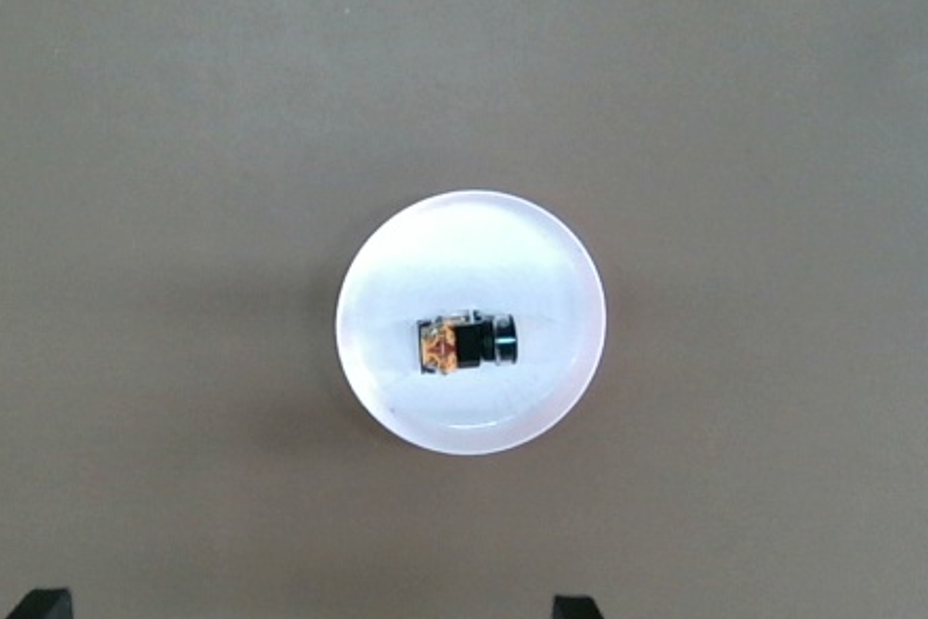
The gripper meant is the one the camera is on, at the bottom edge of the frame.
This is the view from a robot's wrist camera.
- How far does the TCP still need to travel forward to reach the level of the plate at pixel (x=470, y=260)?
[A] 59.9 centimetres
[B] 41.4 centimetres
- B
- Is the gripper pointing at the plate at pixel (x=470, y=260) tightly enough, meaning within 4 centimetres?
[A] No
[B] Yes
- A
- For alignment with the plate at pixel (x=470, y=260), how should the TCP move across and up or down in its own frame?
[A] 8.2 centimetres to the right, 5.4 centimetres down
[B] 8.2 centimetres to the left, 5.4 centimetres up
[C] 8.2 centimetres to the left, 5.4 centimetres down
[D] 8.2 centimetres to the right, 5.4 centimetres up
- D
